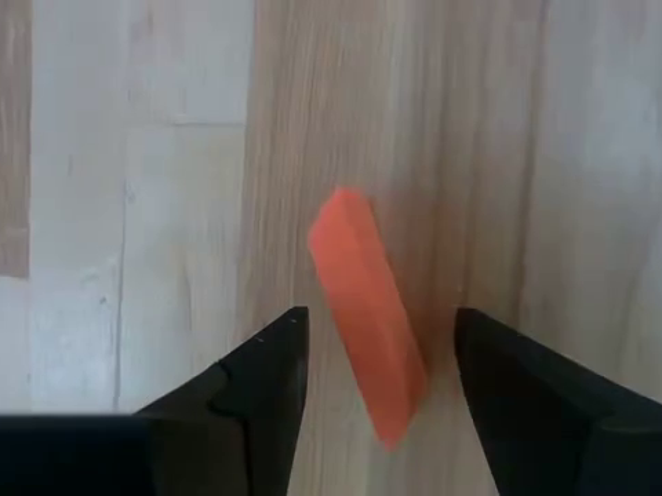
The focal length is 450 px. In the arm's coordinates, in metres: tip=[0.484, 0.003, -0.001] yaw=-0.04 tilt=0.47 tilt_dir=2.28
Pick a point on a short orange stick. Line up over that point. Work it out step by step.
Short orange stick: pixel (368, 331)
Going straight down, the gripper lands at: (384, 326)
Offset right in the image: about -0.002 m
Offset up in the image: about 0.000 m
Image right, in the arm's axes = (cos(yaw), sin(yaw)) = (cos(-0.04), sin(-0.04)) = (0.999, -0.040)
Image up, in the arm's axes = (-sin(yaw), cos(yaw)) = (0.040, 0.999)
Move = offset right * image right + offset up * image up = -0.002 * (0.999, -0.040) + 0.000 * (0.040, 0.999) = (-0.002, 0.000) m
Goal = tip + move = (0.484, 0.003) + (-0.002, 0.000) = (0.482, 0.003) m
Length of the move = sqrt((-0.002)^2 + 0.000^2) = 0.002 m
Lined up before the move (within 0.02 m)? 0.002 < 0.02, so yes
